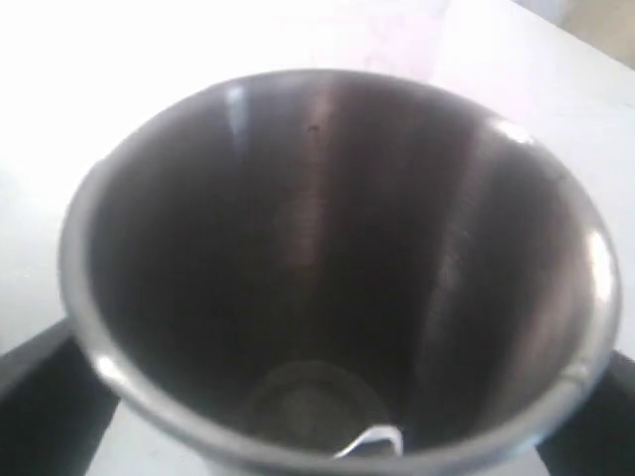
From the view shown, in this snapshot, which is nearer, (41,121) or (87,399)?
(87,399)

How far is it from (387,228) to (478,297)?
30mm

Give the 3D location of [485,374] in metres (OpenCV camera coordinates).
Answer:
(0.038, 0.036, 0.111)

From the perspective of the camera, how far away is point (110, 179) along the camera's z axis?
8.7cm

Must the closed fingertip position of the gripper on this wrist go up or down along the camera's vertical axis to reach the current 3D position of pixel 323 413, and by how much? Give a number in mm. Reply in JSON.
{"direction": "down", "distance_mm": 33}

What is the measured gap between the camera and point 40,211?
0.242m

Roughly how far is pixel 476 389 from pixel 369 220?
4.9 cm

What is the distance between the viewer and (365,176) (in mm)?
126

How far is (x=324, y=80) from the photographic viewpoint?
0.372 ft

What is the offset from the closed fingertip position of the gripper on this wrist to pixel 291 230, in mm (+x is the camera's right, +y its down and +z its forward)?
(-9, -29, 18)

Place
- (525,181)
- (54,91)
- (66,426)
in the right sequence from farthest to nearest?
(54,91) → (525,181) → (66,426)

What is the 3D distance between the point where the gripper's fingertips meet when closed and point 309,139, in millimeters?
53

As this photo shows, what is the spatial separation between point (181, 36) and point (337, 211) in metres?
0.315

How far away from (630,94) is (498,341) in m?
0.324

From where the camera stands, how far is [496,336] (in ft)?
0.349

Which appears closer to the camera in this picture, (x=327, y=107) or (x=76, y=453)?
(x=76, y=453)

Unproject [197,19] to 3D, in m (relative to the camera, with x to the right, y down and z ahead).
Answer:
(-0.100, -0.166, 0.416)

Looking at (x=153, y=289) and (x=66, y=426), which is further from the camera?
(x=153, y=289)

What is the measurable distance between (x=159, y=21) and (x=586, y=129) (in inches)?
13.16

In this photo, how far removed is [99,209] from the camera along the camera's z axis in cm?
8.3

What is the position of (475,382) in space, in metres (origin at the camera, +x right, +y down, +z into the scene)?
(0.037, 0.039, 0.113)

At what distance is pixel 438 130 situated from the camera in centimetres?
11.0

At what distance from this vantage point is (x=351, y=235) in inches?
5.46

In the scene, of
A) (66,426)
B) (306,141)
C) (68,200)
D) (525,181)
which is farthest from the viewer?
(68,200)

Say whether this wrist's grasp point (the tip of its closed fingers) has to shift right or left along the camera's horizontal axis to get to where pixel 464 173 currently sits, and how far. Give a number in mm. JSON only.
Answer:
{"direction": "right", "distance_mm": 31}

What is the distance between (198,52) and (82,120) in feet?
0.368

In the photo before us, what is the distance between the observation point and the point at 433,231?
0.401 feet
